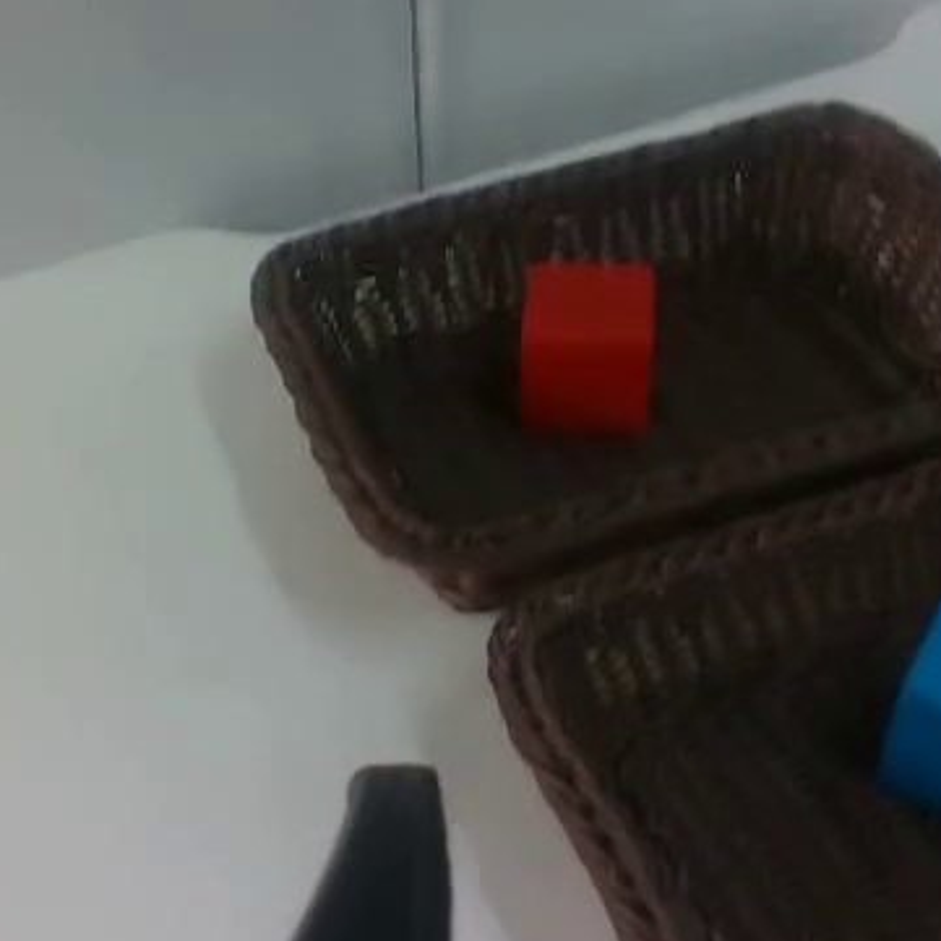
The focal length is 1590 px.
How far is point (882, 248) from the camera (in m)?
0.683
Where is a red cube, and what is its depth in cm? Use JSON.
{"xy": [587, 321], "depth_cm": 61.2}
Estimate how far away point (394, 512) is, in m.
0.546
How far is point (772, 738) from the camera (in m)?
0.544
